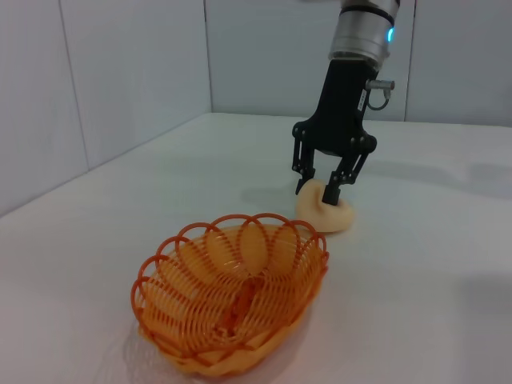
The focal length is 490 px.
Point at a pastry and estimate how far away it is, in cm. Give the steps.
Location: (334, 216)
Endpoints: (298, 192), (350, 226)
Apparent size = sqrt((350 - 298)^2 + (226 - 192)^2) = 62 px
Real size ≈ 6.5 cm
Depth = focal length * real size / apparent size = 490 * 6.5 / 62 = 51.4 cm
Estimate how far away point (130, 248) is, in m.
0.484
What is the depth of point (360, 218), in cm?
53.2
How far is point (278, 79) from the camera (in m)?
0.928
